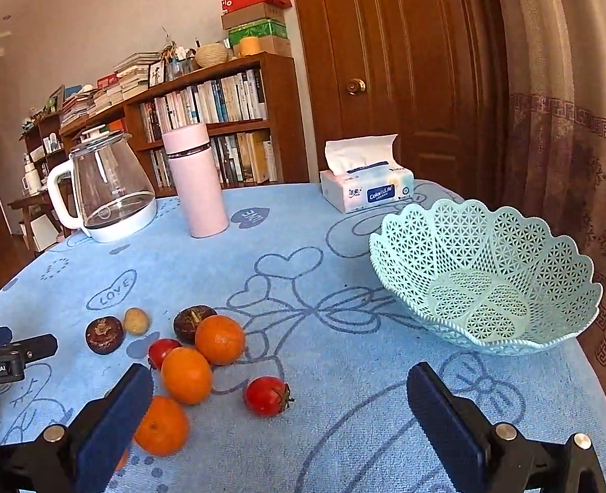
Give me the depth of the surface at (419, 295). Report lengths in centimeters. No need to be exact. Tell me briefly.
The surface at (419, 295) lies at roughly 27 cm from the camera.

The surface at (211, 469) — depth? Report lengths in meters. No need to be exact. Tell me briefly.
From where the picture was taken, the surface at (211, 469) is about 0.15 m away.

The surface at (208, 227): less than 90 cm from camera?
Yes

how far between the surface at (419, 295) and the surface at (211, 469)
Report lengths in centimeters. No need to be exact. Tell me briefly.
Measured in 3D, the distance from the surface at (419, 295) to the surface at (211, 469) is 22 cm.

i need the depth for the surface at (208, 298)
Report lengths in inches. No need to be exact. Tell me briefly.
From the viewpoint of this photo, the surface at (208, 298) is 12 in away.

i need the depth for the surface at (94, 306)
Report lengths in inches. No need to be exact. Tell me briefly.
The camera is separated from the surface at (94, 306) by 12 in.

